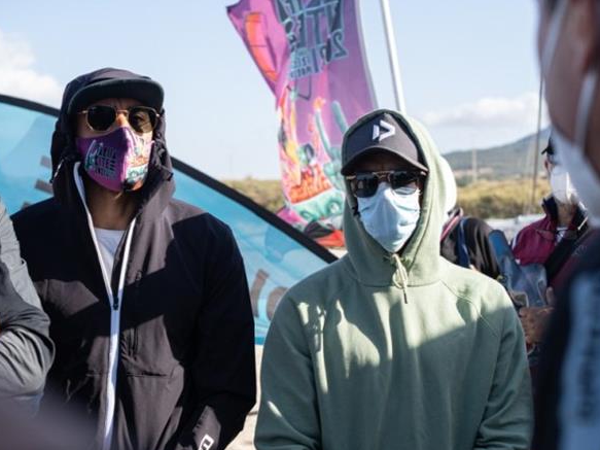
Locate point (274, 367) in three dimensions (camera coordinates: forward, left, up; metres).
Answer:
(2.81, 0.08, -0.47)

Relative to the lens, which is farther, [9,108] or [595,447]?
[9,108]

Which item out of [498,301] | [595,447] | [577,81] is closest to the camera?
[595,447]

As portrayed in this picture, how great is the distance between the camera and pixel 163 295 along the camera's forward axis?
9.97 feet

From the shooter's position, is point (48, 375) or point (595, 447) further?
point (48, 375)

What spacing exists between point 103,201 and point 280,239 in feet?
10.9

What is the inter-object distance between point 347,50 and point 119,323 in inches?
437

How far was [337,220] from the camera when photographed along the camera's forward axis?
1409 cm

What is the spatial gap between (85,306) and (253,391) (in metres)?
0.68

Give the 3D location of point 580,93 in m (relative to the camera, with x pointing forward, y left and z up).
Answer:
(0.98, -0.32, 0.15)

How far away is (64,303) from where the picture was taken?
3.01m

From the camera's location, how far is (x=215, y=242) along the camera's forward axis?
10.5ft

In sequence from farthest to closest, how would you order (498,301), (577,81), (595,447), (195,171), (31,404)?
(195,171)
(498,301)
(31,404)
(577,81)
(595,447)

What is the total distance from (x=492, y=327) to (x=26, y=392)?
58.3 inches

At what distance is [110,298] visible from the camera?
3017 mm

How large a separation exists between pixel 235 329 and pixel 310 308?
0.37 m

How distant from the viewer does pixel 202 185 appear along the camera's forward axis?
633 centimetres

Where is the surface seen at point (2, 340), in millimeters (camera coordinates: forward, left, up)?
(2527, 863, -336)

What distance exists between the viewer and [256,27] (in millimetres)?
15626

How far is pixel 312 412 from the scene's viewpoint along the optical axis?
2.77 m

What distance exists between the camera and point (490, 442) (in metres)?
2.72

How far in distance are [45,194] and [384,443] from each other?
4.89m
